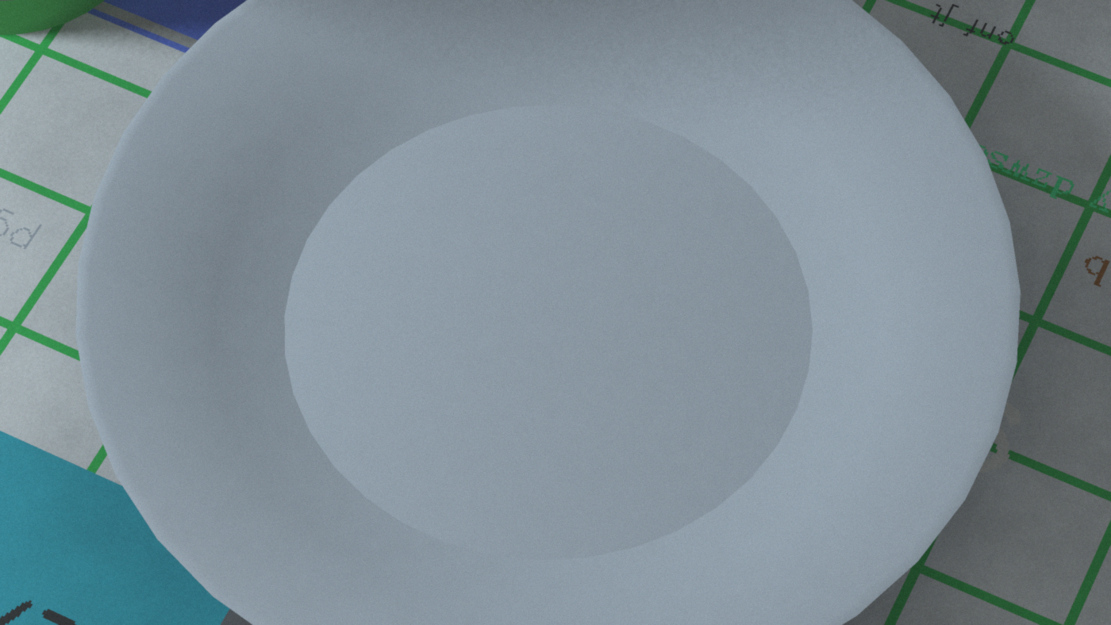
(1) 50 cm — is the spot at pixel x=509, y=483 closer than that to the camera? (yes/no)
Solution: No.
(2) So how far away from us is the plate @ x=547, y=312 in this picture?
Solution: About 76.7 cm.
(3) Can you tell if the spot at pixel x=472, y=190 is more than 50 cm away from the camera? (yes/no)
Solution: Yes.
(4) Tell me the distance from the viewpoint to the spot at pixel x=780, y=90.
Solution: About 79.0 cm.
